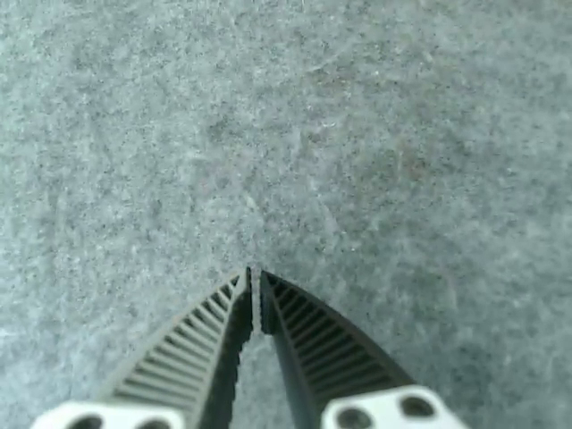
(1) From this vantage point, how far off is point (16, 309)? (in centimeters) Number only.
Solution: 15.6
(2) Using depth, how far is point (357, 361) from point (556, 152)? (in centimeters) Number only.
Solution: 12.4
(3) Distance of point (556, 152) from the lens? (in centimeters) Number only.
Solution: 15.5
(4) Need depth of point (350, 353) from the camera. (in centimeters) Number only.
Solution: 9.2
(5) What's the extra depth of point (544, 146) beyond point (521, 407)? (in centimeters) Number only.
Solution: 2.2
